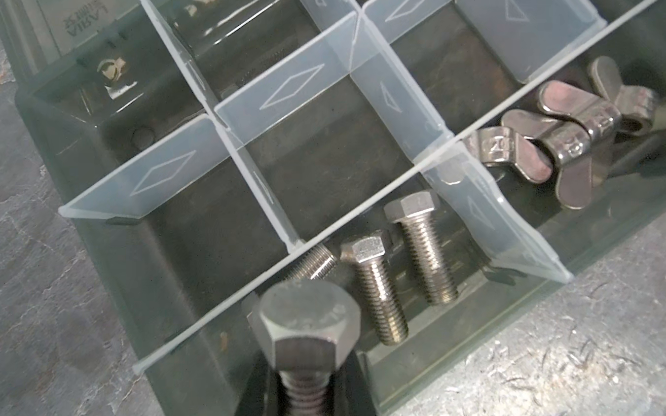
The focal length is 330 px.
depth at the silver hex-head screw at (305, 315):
8 cm.
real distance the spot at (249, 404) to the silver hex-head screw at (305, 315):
2 cm.
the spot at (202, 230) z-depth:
18 cm.
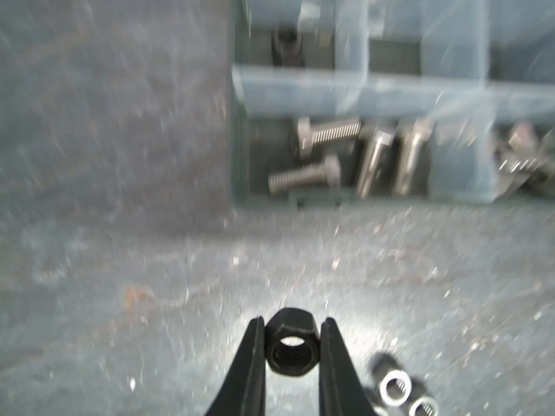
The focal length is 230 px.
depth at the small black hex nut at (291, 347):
9 cm.
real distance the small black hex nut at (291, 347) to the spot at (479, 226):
20 cm.
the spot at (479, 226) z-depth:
19 cm.
